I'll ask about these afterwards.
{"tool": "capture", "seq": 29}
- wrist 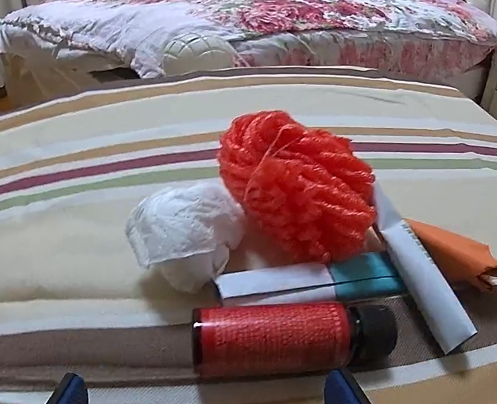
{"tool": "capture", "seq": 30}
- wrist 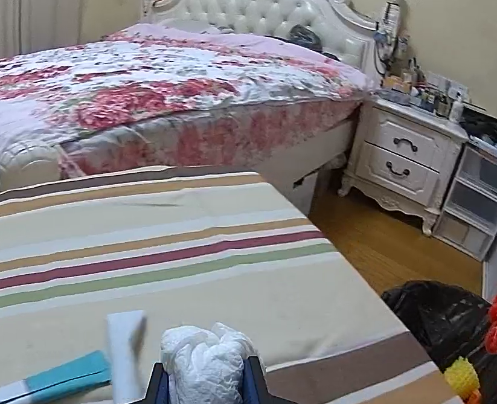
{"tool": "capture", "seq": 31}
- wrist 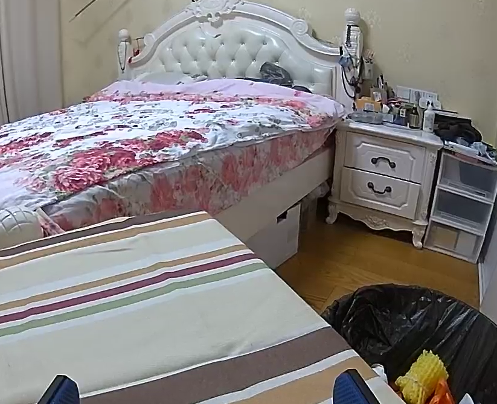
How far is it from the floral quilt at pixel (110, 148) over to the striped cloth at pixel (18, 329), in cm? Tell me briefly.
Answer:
65.7 cm
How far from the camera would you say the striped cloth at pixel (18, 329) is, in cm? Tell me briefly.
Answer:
Close to 26.3 cm.
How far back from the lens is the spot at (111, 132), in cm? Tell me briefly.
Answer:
Its depth is about 106.5 cm.
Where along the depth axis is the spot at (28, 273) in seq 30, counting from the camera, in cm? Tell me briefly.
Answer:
The camera is 24.1 cm from the spot at (28, 273) in seq 30.
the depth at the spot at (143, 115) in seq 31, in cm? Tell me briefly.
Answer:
Around 146.2 cm.
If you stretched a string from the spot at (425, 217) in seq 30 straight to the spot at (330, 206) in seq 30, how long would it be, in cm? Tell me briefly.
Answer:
Somewhere around 50.4 cm.
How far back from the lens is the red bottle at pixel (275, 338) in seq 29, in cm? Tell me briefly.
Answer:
Estimated at 11.0 cm.
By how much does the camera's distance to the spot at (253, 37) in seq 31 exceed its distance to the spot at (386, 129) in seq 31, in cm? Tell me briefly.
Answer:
Close to 50.6 cm.
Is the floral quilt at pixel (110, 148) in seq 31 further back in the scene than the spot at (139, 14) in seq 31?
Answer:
No.
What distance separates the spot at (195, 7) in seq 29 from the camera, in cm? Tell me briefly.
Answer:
I'd say 58.7 cm.
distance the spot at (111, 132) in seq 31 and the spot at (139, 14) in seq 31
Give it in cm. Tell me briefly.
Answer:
Just about 218.5 cm.
